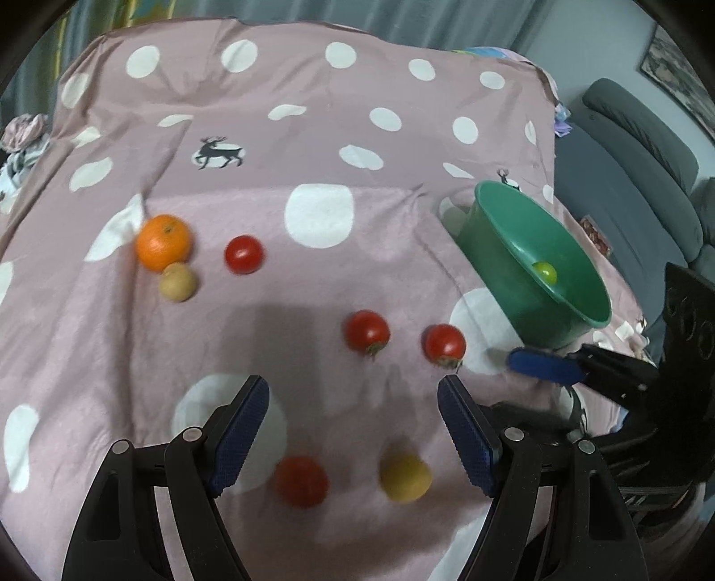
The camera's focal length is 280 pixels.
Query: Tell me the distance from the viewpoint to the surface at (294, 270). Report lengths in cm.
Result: Close to 21.3 centimeters.
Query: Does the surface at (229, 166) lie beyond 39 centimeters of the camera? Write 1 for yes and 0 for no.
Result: 0
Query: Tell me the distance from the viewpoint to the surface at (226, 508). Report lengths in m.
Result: Maybe 0.103 meters.
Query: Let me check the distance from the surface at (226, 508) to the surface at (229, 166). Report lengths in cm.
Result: Around 31.7 centimeters, point to point.
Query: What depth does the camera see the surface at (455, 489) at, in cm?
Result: I'd estimate 13.4 centimeters.
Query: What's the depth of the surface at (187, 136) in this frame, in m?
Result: Approximately 0.285 meters.
